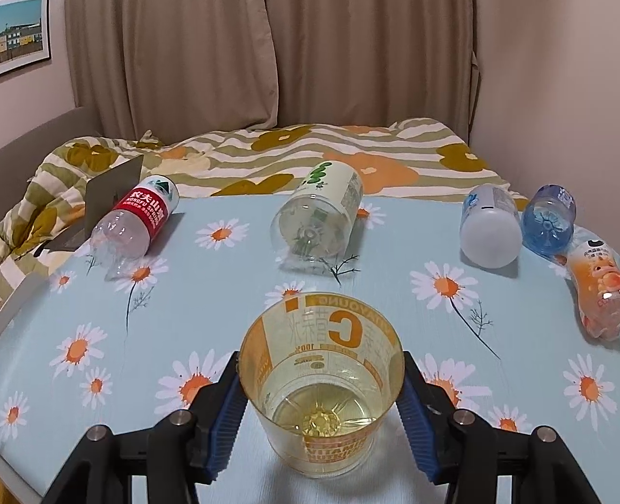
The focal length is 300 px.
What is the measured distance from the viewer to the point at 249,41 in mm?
1114

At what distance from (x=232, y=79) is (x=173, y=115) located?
0.428 m

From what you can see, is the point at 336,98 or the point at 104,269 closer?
the point at 104,269

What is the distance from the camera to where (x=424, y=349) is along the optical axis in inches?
7.27

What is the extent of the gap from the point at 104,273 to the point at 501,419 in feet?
1.257

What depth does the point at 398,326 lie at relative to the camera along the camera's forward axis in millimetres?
203

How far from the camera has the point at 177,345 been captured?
7.82 inches

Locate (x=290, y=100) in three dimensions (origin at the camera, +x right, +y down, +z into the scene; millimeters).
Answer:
(-103, -769, 1378)

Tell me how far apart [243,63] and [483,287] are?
4.755 feet

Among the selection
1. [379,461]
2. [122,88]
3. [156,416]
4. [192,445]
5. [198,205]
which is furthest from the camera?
[122,88]

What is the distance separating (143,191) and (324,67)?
4.362 feet

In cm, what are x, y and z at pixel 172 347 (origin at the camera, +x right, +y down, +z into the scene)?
(-10.3, 6.8, 19.7)

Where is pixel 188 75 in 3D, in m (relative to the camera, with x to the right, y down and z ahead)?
(-0.626, -0.931, 1.262)

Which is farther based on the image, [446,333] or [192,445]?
[446,333]

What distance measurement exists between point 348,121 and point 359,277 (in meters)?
1.399

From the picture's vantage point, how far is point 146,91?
1341 mm

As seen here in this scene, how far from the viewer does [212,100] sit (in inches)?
53.18

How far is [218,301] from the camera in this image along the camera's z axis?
9.15 inches

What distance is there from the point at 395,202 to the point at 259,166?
2.355 ft

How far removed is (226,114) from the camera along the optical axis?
4.536ft

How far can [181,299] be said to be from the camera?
237 millimetres

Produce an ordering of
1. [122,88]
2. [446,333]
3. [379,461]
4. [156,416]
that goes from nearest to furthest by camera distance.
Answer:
[379,461] < [156,416] < [446,333] < [122,88]

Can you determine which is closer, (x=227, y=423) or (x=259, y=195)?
(x=227, y=423)
